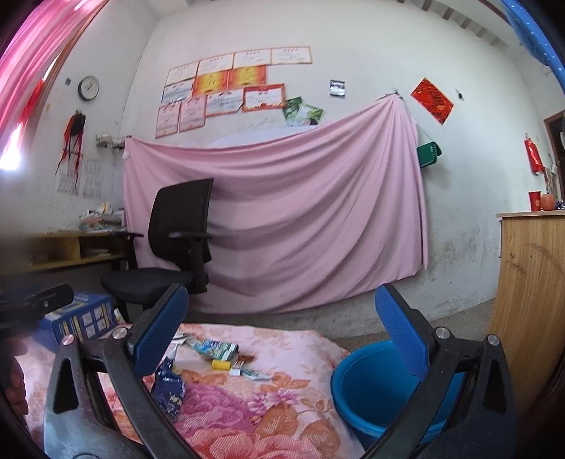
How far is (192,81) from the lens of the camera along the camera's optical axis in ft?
4.09

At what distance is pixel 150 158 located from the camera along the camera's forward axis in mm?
1166

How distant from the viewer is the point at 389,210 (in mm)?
1061

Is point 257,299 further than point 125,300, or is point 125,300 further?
point 257,299

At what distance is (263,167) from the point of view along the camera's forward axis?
3.705 feet

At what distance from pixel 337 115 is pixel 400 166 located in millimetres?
481

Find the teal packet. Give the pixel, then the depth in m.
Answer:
(218, 349), 0.315 m

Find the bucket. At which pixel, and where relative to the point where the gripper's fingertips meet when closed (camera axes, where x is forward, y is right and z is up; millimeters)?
(378, 385), offset (199, 210, -302)

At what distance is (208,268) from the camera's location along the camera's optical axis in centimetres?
112.2

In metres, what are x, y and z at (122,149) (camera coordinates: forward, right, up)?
(1.279, -1.203, 0.577)

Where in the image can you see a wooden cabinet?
[529, 299]

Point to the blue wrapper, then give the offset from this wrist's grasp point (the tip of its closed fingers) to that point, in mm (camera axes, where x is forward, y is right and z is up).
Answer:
(168, 388), offset (40, -127, -150)

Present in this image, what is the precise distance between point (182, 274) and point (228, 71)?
135.3 cm

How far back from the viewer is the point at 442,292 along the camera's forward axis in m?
1.08

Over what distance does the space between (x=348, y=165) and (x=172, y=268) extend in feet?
3.73

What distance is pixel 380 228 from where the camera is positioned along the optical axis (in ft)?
3.49

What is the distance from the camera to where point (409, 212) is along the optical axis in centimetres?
104.9

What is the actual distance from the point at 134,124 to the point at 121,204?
64.3 cm

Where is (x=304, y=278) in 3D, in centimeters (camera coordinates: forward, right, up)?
(110.1, 13.5, -27.7)

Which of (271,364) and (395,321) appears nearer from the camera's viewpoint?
(395,321)

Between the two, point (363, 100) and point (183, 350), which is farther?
point (363, 100)
